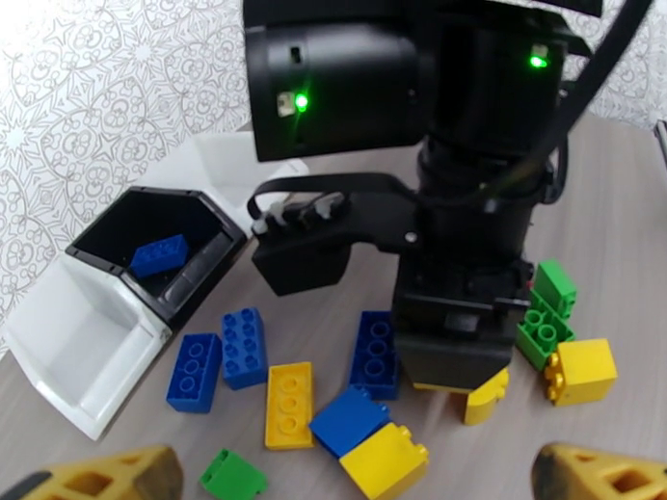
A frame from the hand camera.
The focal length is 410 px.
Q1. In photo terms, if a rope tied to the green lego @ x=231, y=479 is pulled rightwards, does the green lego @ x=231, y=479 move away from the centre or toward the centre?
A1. toward the centre

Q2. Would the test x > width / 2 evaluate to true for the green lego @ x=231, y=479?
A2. no

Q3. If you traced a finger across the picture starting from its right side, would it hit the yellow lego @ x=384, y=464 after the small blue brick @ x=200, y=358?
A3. no

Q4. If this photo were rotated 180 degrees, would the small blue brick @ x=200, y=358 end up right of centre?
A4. yes

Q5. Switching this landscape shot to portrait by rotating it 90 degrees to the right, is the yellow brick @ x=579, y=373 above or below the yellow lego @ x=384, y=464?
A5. below

